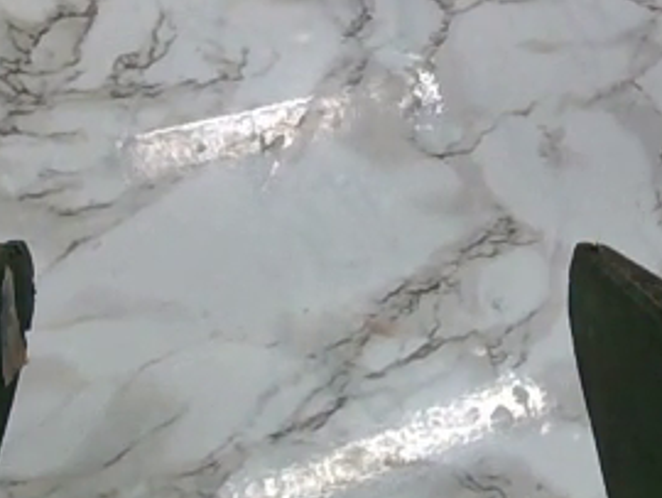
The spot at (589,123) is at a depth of 40 cm.
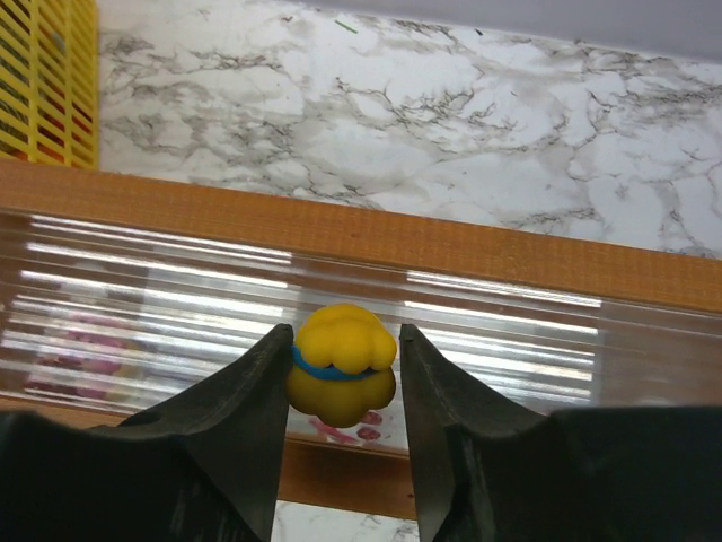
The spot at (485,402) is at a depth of 8 cm.
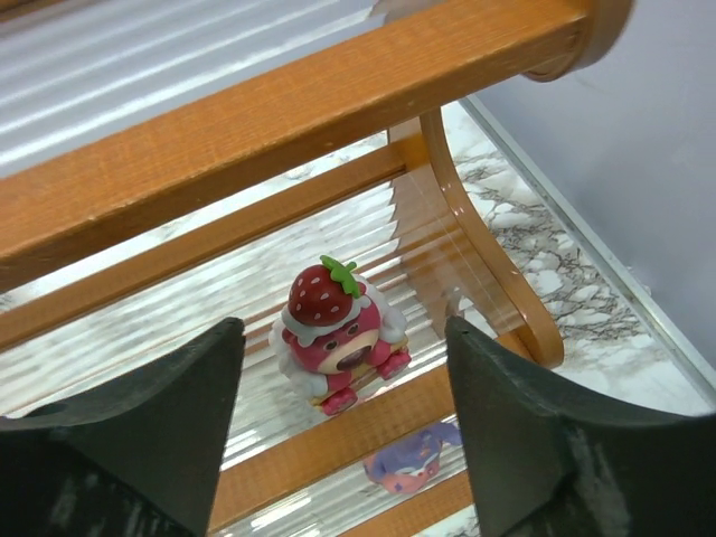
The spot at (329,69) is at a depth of 9 cm.
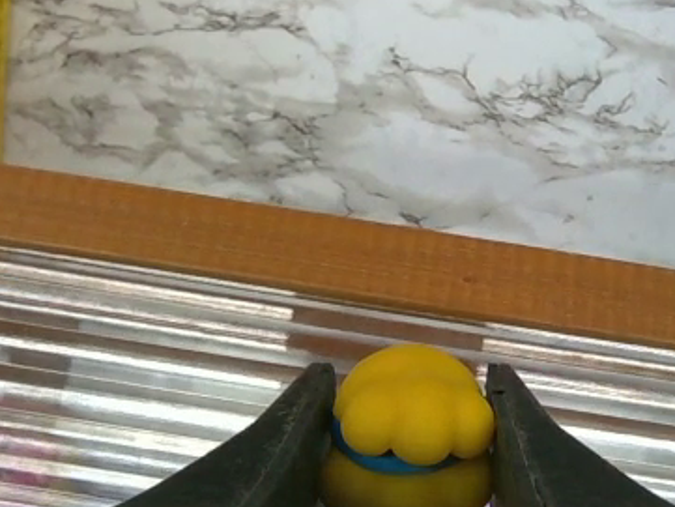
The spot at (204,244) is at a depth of 18 cm.
